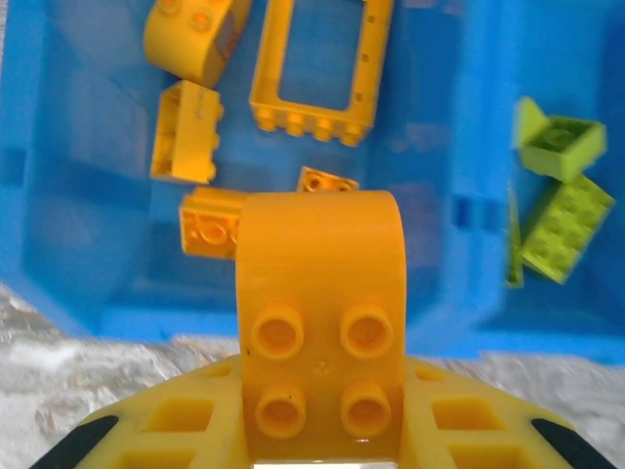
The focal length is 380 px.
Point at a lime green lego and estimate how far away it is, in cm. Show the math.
Location: (562, 232)
Endpoints: (537, 271), (593, 183)
Span in pixels = sqrt((593 - 537)^2 + (271 - 183)^2) = 104 px
True span: about 6.4 cm
Distance from the camera = focal length * true span / span in pixels = 380 * 6.4 / 104 = 23.4 cm
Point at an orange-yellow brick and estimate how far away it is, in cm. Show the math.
Location: (322, 285)
Endpoints: (240, 326), (404, 324)
Span in pixels = sqrt((404 - 240)^2 + (326 - 324)^2) = 164 px
True span: about 2.9 cm
Distance from the camera = focal length * true span / span in pixels = 380 * 2.9 / 164 = 6.7 cm
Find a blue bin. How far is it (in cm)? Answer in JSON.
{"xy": [90, 236], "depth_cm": 15.3}
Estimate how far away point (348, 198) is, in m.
0.08
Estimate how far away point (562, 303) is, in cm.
24.8
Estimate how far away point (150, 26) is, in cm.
18.4
